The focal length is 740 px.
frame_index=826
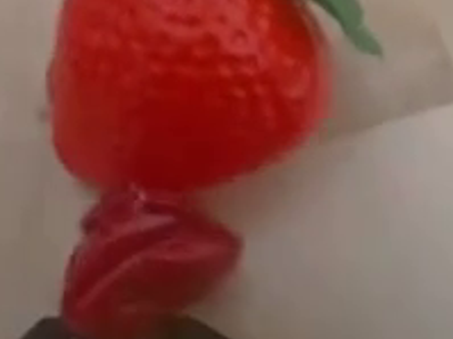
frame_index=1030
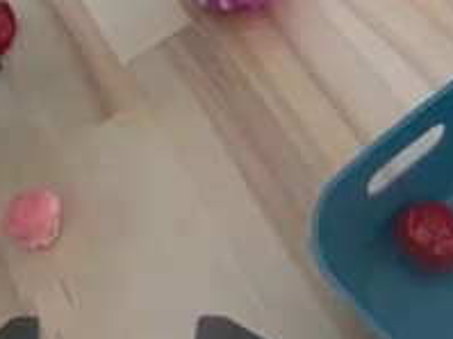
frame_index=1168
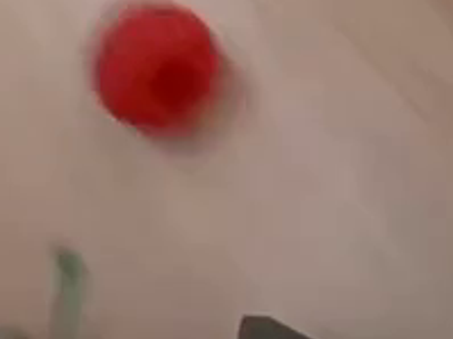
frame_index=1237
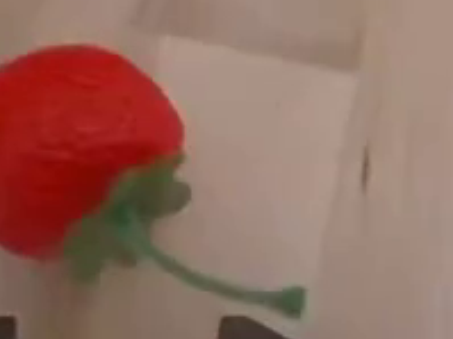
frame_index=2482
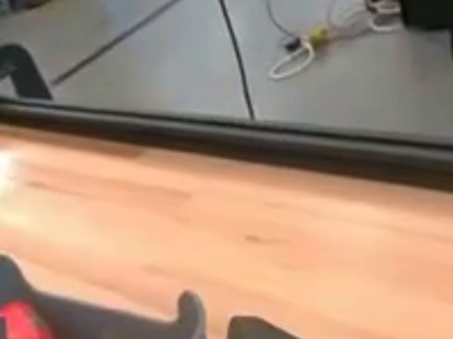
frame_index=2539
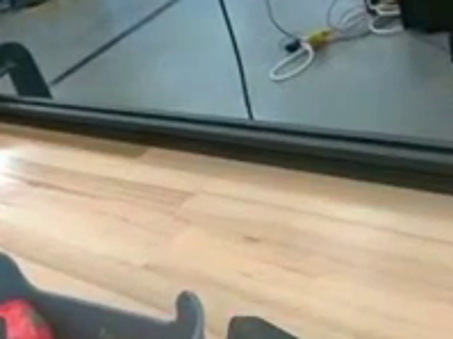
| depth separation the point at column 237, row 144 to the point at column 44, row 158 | 9 cm |
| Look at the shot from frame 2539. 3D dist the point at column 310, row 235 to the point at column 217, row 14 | 293 cm |
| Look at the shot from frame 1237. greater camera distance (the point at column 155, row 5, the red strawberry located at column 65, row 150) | the point at column 155, row 5 |
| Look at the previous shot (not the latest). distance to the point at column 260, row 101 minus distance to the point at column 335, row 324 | 210 cm |
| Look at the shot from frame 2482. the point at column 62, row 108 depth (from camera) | 63 cm |
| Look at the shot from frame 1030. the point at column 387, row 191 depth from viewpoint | 28 cm |
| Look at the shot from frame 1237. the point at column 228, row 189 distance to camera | 15 cm |
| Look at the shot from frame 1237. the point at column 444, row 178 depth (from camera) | 16 cm |
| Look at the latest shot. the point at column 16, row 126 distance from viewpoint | 66 cm |
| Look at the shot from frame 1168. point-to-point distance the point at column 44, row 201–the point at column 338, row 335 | 6 cm |
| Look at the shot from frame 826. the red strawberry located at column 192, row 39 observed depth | 8 cm |
